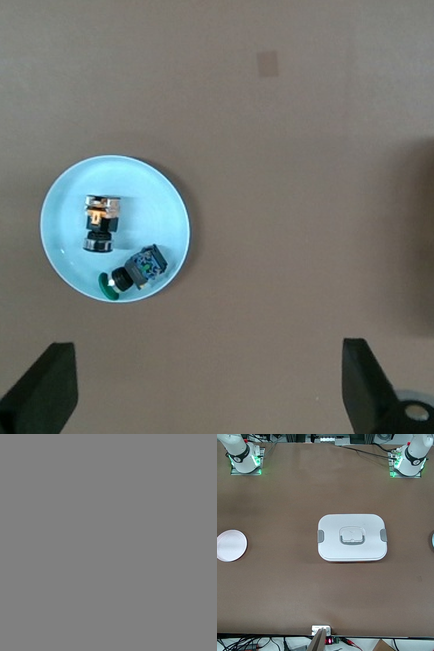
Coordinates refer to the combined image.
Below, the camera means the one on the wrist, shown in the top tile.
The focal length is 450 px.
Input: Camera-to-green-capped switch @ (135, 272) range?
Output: 54.5 centimetres.
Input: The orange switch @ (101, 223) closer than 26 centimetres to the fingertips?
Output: No.
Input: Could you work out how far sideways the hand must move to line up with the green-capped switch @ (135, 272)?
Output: Left 11.7 centimetres.
